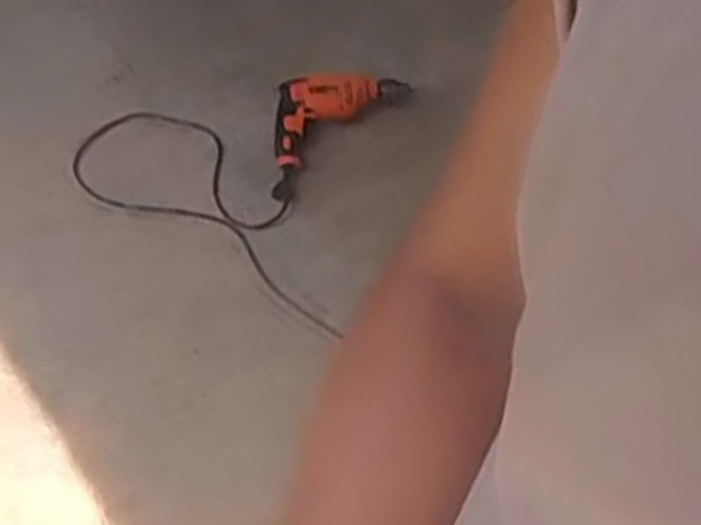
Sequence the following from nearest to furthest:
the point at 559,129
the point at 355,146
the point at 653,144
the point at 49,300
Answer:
the point at 653,144, the point at 559,129, the point at 49,300, the point at 355,146

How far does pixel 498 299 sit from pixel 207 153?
1299 millimetres

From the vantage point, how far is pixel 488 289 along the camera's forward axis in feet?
1.346

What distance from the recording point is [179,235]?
5.196 ft

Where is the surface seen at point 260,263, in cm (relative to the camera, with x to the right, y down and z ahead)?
(-15.0, 0.1, 157.5)

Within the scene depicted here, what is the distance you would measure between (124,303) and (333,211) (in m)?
0.391

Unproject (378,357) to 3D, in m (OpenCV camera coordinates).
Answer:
(0.012, 0.041, 0.412)

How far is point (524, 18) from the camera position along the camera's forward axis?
1.180ft

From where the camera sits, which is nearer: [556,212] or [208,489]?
[556,212]

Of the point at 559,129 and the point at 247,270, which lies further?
the point at 247,270

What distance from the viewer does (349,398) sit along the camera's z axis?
1.358ft

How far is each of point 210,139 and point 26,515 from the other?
27.45 inches

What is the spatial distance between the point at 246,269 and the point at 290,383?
0.208 metres

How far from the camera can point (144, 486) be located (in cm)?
139.8

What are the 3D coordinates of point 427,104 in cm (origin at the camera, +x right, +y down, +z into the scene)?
(14.1, -29.1, 174.6)

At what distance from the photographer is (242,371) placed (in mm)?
1466

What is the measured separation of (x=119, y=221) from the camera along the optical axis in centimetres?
164.8

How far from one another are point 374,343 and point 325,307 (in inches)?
45.21

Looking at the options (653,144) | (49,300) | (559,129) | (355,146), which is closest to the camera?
(653,144)

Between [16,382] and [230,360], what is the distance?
33.7 centimetres

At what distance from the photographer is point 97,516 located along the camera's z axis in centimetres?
138.6

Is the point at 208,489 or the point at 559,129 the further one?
the point at 208,489

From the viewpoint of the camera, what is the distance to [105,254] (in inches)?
63.21
